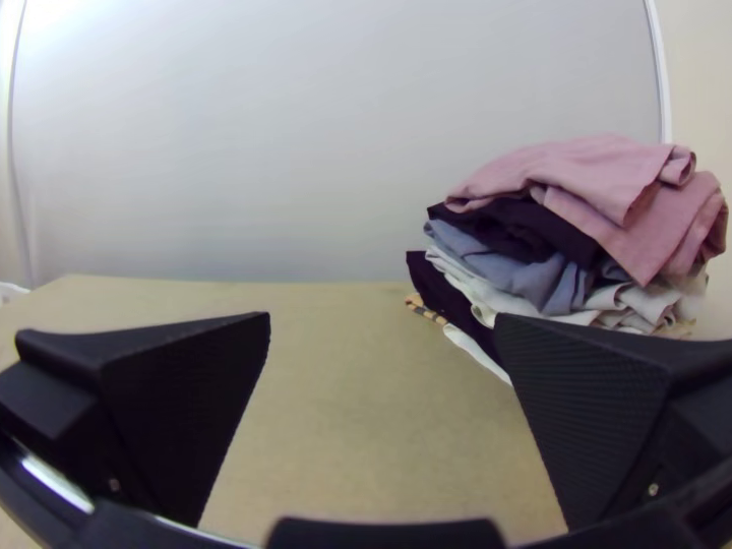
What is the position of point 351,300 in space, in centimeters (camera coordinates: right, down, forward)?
(-2.2, 3.9, 51.9)

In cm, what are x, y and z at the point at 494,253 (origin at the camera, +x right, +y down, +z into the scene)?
(12.9, -1.9, 33.5)

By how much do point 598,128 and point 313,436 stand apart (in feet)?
2.235

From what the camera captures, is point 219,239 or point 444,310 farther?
point 219,239

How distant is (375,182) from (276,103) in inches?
9.63

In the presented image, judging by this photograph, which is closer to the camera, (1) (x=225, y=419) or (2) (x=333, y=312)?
(1) (x=225, y=419)

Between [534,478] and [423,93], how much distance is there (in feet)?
1.909

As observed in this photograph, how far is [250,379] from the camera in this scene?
0.092m

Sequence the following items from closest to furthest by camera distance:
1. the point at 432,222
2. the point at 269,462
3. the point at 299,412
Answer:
the point at 269,462 < the point at 299,412 < the point at 432,222

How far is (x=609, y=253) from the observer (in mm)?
211

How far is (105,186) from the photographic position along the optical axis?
68.6 cm

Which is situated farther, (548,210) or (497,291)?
(497,291)

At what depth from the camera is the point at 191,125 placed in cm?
61.5

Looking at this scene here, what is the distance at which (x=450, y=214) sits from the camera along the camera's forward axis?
0.416 meters

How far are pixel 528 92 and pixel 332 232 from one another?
0.452 metres

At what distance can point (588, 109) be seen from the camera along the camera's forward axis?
19.94 inches

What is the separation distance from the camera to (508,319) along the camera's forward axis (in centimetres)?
9.5

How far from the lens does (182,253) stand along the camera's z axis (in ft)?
2.350

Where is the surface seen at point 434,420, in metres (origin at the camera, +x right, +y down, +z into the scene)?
(0.054, 0.121, 0.266)

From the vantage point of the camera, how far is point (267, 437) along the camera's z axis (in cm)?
25.8

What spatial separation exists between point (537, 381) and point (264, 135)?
0.648 meters

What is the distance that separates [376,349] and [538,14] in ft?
2.087

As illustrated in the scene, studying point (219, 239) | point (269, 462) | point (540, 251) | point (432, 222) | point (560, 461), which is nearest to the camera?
point (560, 461)
